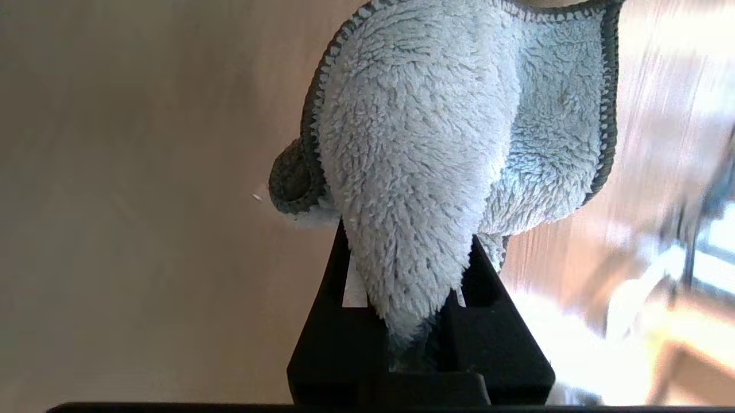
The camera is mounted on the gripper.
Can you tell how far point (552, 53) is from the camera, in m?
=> 0.116
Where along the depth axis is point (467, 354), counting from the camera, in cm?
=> 7.2
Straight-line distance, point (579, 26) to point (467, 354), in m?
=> 0.108
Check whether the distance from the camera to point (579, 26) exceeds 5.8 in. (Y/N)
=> N
